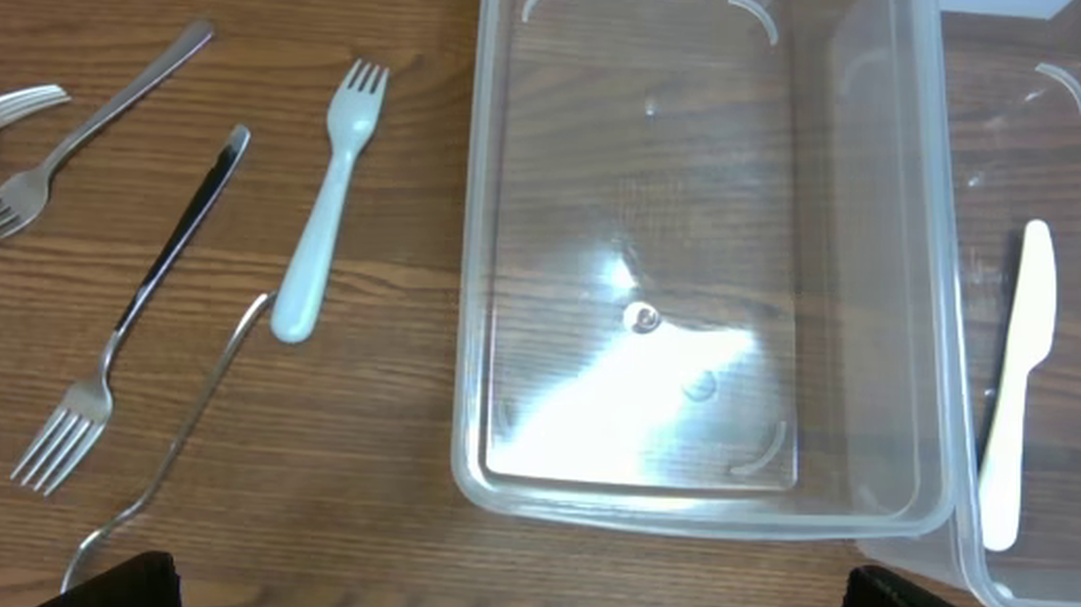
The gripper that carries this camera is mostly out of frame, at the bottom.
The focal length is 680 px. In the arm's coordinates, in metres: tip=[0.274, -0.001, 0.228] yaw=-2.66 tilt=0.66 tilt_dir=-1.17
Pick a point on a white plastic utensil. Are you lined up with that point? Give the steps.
White plastic utensil: pixel (1038, 276)
Going straight down, the gripper lands at: (477, 517)
Gap right in the picture ~ 0.301 m
Gap up in the picture ~ 0.128 m
Picture right, in the arm's axes = (cos(yaw), sin(yaw)) = (cos(-2.66), sin(-2.66)) = (-0.886, -0.463)
Picture up, in the arm's axes = (-sin(yaw), cos(yaw)) = (0.463, -0.886)
Move = gap right * picture right + gap up * picture up = 0.301 * (-0.886, -0.463) + 0.128 * (0.463, -0.886) = (-0.207, -0.253) m
Goal = tip + move = (0.274, -0.001) + (-0.207, -0.253) = (0.067, -0.254) m
Length of the move = sqrt((-0.207)**2 + (-0.253)**2) = 0.327 m
Lined up (within 0.02 m)? 0.327 >= 0.02, so no
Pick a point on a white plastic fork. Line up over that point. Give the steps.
White plastic fork: pixel (355, 105)
Going straight down, the gripper lands at: (477, 517)
Gap right in the picture ~ -0.069 m
Gap up in the picture ~ 0.212 m
Picture right, in the arm's axes = (cos(yaw), sin(yaw)) = (cos(-2.66), sin(-2.66)) = (-0.886, -0.463)
Picture up, in the arm's axes = (-sin(yaw), cos(yaw)) = (0.463, -0.886)
Move = gap right * picture right + gap up * picture up = -0.069 * (-0.886, -0.463) + 0.212 * (0.463, -0.886) = (0.159, -0.156) m
Goal = tip + move = (0.274, -0.001) + (0.159, -0.156) = (0.433, -0.157) m
Length of the move = sqrt(0.159**2 + (-0.156)**2) = 0.223 m
Lined up already (within 0.02 m)? 0.223 >= 0.02, so no
